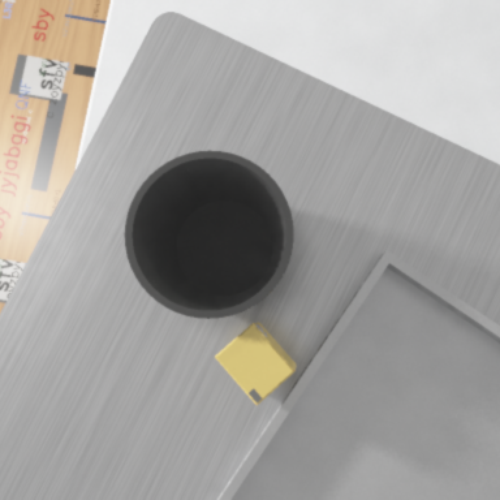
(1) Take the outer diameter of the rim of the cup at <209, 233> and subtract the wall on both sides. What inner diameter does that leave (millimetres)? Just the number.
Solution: 64
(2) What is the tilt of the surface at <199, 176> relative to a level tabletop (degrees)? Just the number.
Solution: 83
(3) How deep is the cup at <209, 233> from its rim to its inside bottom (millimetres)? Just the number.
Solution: 59
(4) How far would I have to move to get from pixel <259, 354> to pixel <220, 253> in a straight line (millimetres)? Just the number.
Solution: 71
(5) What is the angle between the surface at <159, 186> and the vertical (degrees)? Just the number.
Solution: 4
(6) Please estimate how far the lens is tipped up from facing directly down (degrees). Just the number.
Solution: 7
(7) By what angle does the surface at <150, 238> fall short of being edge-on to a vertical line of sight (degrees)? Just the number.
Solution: 7
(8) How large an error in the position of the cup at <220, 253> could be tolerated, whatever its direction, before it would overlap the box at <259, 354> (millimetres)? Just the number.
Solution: 6
